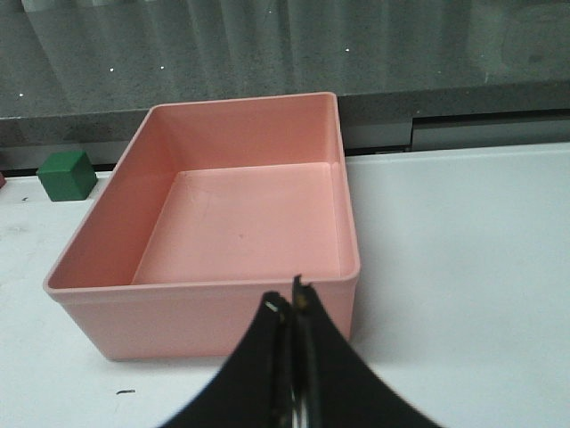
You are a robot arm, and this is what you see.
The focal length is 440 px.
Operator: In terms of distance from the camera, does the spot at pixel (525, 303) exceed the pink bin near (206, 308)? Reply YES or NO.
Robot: YES
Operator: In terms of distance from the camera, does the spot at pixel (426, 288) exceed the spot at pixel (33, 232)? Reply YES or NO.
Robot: NO
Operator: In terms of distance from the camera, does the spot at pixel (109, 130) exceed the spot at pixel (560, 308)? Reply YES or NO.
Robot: YES
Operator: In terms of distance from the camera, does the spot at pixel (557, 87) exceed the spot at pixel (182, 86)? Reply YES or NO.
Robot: NO
